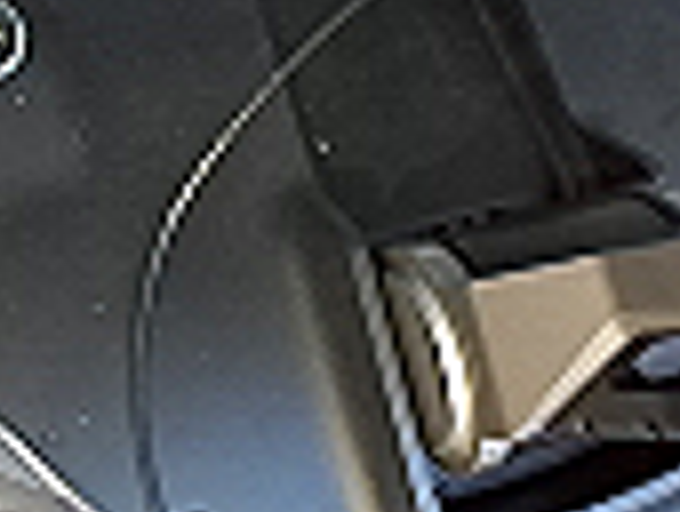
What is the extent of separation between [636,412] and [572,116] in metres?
0.281

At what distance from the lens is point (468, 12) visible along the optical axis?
21.63 inches

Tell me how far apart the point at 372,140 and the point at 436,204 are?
0.061 m

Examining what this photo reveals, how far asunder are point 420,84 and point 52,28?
24.9 centimetres

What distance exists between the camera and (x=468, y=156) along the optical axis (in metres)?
0.503

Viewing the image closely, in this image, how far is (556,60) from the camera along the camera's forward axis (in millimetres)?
515

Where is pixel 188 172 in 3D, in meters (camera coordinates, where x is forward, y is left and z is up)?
(0.418, 0.090, 0.050)

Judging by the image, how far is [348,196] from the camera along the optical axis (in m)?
0.468

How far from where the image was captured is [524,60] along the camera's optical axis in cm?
53.0

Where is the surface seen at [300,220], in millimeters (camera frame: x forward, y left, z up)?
(428, 24, 22)

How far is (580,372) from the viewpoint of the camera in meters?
0.288

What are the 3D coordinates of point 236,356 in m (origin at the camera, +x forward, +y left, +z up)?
(0.398, 0.058, -0.056)

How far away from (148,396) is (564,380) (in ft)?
0.697

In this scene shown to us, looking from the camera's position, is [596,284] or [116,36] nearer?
[596,284]

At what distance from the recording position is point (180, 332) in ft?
1.290

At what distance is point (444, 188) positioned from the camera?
1.607 ft

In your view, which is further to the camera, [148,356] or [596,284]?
[148,356]

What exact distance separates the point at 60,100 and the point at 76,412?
0.584 feet

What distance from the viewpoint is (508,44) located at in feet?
1.769

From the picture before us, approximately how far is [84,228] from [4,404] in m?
0.102

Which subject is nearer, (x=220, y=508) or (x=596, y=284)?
(x=596, y=284)
